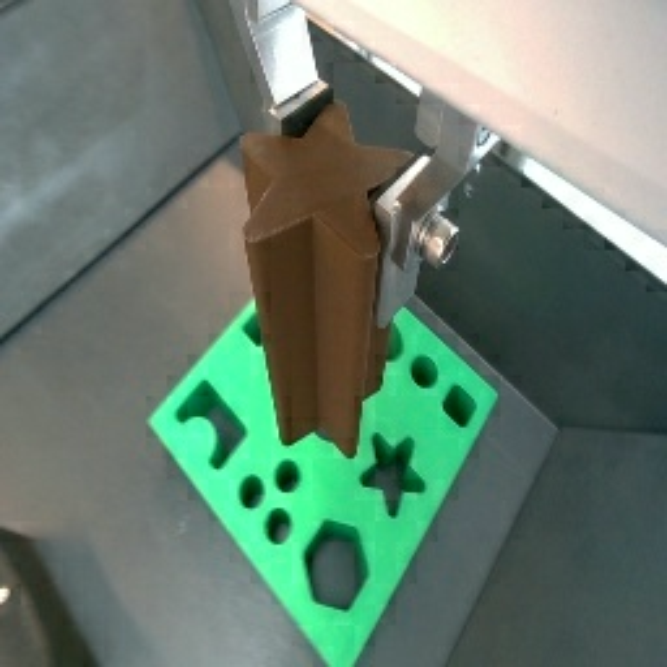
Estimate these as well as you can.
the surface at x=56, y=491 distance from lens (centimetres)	39.0
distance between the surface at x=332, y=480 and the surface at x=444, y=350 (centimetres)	14.6
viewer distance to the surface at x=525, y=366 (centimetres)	42.2
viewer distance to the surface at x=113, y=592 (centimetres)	35.7
